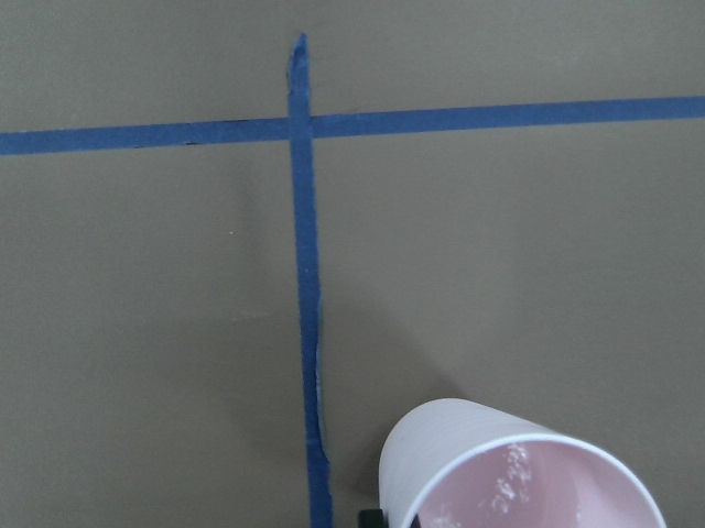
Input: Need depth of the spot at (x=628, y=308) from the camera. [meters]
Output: 0.227
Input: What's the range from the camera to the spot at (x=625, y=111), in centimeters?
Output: 23.0
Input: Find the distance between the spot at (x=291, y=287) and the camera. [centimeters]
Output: 22.3
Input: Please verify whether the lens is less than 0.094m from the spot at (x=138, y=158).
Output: no
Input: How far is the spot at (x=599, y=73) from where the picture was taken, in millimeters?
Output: 230
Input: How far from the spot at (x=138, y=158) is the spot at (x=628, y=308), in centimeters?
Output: 22.5
